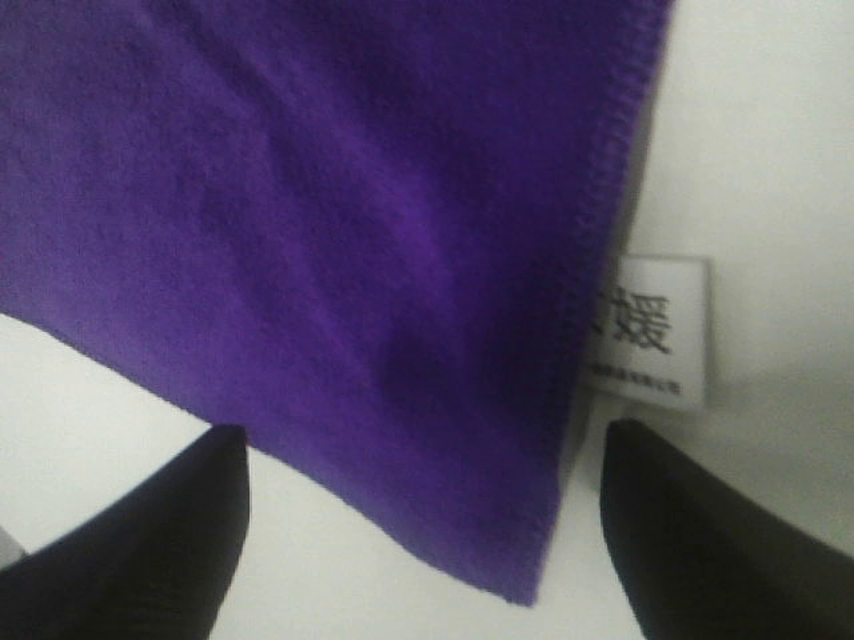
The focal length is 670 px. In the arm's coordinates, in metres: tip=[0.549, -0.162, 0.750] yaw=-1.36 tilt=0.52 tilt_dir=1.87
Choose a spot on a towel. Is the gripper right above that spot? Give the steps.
Towel: pixel (322, 219)
Going straight down, the gripper lands at: (448, 447)
Gap right in the picture ≈ -0.028 m
Gap up in the picture ≈ 0.040 m
Picture right, in the arm's axes = (cos(yaw), sin(yaw)) = (cos(-1.36), sin(-1.36)) = (0.209, -0.978)
Picture up, in the arm's axes = (-sin(yaw), cos(yaw)) = (0.978, 0.209)
Move = gap right × picture right + gap up × picture up = -0.028 × (0.209, -0.978) + 0.040 × (0.978, 0.209) = (0.033, 0.036) m
New position = tip + move = (0.549, -0.162) + (0.033, 0.036) = (0.582, -0.126) m
Distance to move = √(0.033² + 0.036²) = 0.049 m
Lined up (within 0.02 m)? 0.049 ≥ 0.02, so no
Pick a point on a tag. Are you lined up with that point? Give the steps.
Tag: pixel (647, 352)
Going straight down, the gripper lands at: (448, 447)
Gap right in the picture ≈ 0.033 m
Gap up in the picture ≈ 0.029 m
Picture right, in the arm's axes = (cos(yaw), sin(yaw)) = (cos(-1.36), sin(-1.36)) = (0.209, -0.978)
Picture up, in the arm's axes = (-sin(yaw), cos(yaw)) = (0.978, 0.209)
Move = gap right × picture right + gap up × picture up = 0.033 × (0.209, -0.978) + 0.029 × (0.978, 0.209) = (0.035, -0.026) m
New position = tip + move = (0.549, -0.162) + (0.035, -0.026) = (0.584, -0.188) m
Distance to move = √(0.035² + (-0.026)²) = 0.044 m
Lined up (within 0.02 m)? 0.044 ≥ 0.02, so no
